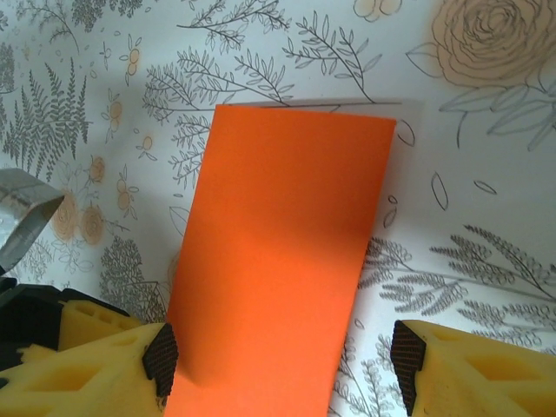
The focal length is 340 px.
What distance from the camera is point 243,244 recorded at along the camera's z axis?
0.155 meters

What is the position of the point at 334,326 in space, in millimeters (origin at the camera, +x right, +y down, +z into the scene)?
(21, 45, 128)

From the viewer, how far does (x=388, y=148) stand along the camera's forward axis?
11.8cm

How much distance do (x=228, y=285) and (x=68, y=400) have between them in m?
0.102

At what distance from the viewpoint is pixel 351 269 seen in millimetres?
125

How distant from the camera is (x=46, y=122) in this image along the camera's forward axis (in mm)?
279

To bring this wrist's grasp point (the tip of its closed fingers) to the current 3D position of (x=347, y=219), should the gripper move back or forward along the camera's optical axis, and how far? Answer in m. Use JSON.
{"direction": "forward", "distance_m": 0.033}

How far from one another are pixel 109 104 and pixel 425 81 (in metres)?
0.201

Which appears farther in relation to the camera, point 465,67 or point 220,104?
point 220,104

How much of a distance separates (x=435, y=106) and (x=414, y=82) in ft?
0.040

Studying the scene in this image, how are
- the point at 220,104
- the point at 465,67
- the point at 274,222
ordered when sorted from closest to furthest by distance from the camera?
the point at 465,67, the point at 274,222, the point at 220,104

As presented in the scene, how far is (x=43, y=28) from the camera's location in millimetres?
283

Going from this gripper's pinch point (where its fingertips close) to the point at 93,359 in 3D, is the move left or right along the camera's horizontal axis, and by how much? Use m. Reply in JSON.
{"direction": "left", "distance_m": 0.040}

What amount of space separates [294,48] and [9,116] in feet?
1.036

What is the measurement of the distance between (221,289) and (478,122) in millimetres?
125

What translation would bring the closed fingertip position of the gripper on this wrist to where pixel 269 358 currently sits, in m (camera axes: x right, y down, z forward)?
(-0.006, 0.028, 0.051)

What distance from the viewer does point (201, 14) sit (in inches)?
7.16

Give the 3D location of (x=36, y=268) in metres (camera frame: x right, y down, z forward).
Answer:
(-0.209, 0.051, 0.288)

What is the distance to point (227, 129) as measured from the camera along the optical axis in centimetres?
16.3

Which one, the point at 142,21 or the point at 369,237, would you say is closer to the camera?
the point at 369,237

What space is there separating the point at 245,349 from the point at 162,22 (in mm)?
189

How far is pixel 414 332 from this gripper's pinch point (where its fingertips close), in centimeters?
3.4

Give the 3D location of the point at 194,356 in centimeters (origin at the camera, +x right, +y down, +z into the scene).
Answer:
(-4.4, 7.6, 17.2)

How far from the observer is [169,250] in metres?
0.194

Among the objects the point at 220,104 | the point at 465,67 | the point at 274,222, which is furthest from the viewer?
the point at 220,104

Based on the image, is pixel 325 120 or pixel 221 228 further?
pixel 221 228

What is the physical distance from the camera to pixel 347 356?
136mm
